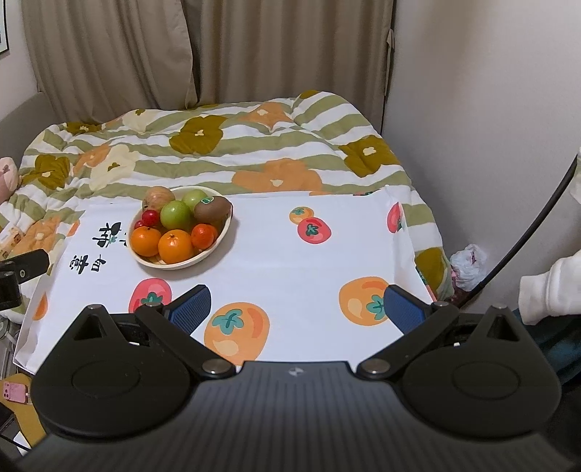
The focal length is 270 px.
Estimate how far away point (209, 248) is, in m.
0.41
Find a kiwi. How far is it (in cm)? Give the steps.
Position in the image: (212, 208)
Edges: (208, 197), (216, 221)
Size in the image = sqrt((216 - 208)^2 + (221 - 197)^2) = 25 px
Real size ≈ 4.3 cm
Distance = focal length * real size / size in the image = 270 * 4.3 / 25 = 46.4 cm
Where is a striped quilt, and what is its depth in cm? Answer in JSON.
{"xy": [311, 143], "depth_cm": 96.9}
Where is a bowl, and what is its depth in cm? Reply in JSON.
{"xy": [154, 263], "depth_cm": 41.7}
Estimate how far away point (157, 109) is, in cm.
131.4
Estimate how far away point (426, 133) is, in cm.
103.9
